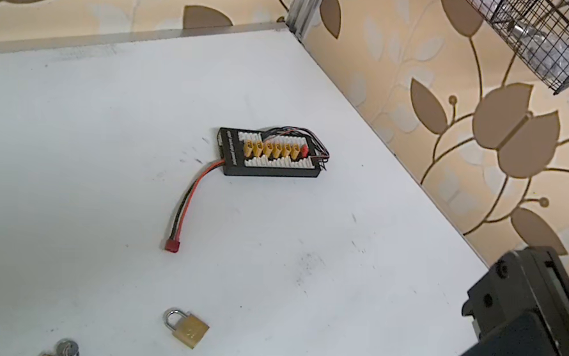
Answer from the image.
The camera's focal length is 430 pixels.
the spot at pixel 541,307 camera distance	0.15 m
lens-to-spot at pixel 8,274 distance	0.48 m
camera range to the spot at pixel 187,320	0.49 m
